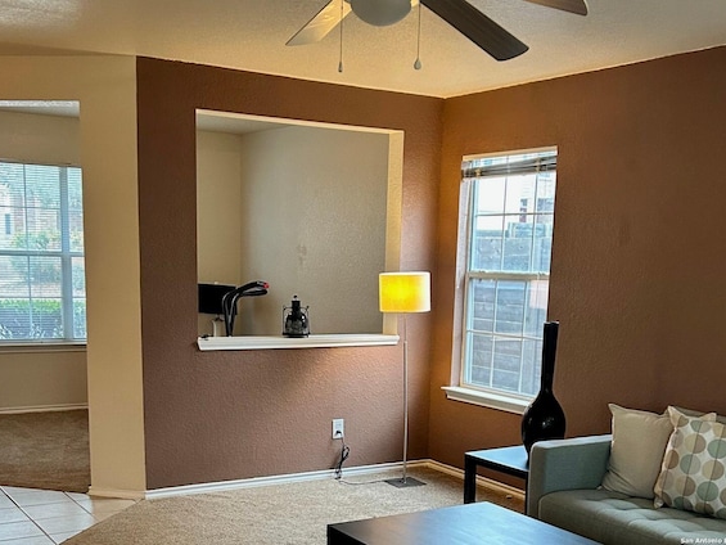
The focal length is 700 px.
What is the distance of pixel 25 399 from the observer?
6.14m

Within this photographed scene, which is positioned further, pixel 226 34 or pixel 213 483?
pixel 213 483

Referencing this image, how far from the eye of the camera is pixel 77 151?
6.27 metres

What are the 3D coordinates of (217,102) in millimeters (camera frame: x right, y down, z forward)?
(-820, -963, 3967)

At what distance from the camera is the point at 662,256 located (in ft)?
11.1

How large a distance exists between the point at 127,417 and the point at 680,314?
2.95 metres

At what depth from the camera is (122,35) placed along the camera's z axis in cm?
336

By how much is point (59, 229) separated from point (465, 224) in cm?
378

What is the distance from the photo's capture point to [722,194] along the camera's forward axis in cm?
314

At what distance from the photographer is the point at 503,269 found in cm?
431

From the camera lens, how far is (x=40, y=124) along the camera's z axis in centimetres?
612

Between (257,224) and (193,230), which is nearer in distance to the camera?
(193,230)

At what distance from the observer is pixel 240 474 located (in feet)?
13.6

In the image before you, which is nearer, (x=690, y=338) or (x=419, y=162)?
(x=690, y=338)

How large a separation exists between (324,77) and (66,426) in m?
3.55

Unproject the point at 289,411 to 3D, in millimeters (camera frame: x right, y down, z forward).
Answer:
(-446, 851, 4273)

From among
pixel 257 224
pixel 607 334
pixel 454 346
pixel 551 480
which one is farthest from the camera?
pixel 257 224

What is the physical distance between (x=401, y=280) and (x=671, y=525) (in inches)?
79.7

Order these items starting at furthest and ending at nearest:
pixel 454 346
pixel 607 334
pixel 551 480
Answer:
pixel 454 346, pixel 607 334, pixel 551 480

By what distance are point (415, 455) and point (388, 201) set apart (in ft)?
5.66

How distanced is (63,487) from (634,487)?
123 inches

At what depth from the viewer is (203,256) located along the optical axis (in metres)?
6.80

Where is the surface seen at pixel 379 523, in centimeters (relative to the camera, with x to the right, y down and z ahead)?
(6, 90, 250)
